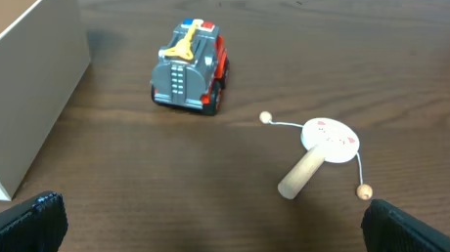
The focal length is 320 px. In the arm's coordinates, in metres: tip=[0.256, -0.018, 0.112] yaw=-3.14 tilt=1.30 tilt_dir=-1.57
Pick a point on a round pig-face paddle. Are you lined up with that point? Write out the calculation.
Round pig-face paddle: pixel (330, 140)
Spot straight below the gripper: below the picture
Offset right in the picture ≈ 0.103 m
Offset up in the picture ≈ 0.142 m
Picture right, in the arm's axes = (cos(yaw), sin(yaw)) = (cos(-3.14), sin(-3.14)) = (-1.000, -0.002)
Picture up, in the arm's axes = (-sin(yaw), cos(yaw)) = (0.002, -1.000)
Move = offset right × picture right + offset up × picture up = 0.103 × (-1.000, -0.002) + 0.142 × (0.002, -1.000) = (-0.103, -0.142) m
New position = tip + move = (0.256, -0.018) + (-0.103, -0.142) = (0.153, -0.160) m
Length of the move = √((-0.103)² + (-0.142)²) = 0.175 m
Lined up (within 0.02 m)? 0.175 ≥ 0.02, so no
